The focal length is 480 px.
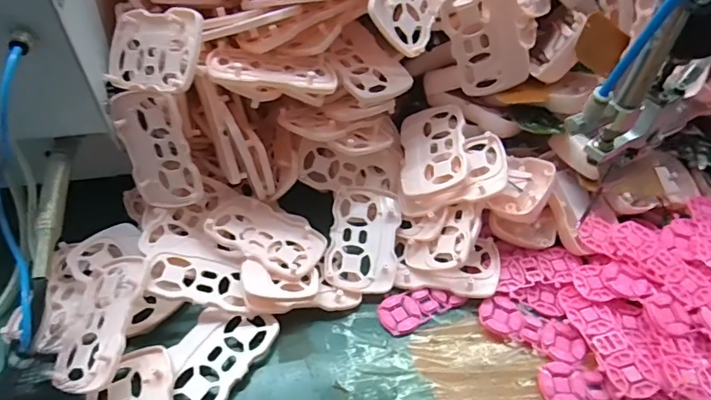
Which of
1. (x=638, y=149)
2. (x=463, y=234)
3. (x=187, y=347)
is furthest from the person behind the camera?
(x=463, y=234)

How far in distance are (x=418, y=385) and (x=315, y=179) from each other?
18.1cm

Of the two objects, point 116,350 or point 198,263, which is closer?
point 116,350

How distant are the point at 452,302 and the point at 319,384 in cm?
11.6

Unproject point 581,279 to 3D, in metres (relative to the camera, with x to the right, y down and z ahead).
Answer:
(0.172, 0.060, 0.365)

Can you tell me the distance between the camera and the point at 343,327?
35.0 cm

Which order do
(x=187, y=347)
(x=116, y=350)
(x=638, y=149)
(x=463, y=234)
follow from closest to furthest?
(x=638, y=149) < (x=116, y=350) < (x=187, y=347) < (x=463, y=234)

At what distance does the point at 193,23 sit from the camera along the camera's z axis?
30.6cm

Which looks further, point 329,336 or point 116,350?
point 329,336

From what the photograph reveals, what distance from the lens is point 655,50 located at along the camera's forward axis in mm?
201

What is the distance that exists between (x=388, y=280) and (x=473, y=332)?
7.3cm

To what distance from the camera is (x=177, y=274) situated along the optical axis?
13.37 inches

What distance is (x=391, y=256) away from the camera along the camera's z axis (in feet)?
1.23

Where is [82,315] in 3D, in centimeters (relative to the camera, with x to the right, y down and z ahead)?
(-18.8, 7.9, 33.1)

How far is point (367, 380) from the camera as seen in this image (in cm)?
32.5

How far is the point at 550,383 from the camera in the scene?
32.7cm

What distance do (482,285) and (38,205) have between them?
0.32 metres

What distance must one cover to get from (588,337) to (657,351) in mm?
47

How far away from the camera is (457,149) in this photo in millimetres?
379

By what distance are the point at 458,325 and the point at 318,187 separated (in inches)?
6.13

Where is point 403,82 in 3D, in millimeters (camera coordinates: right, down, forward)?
(37, -91, 372)

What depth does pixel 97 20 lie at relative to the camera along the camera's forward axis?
0.34 metres
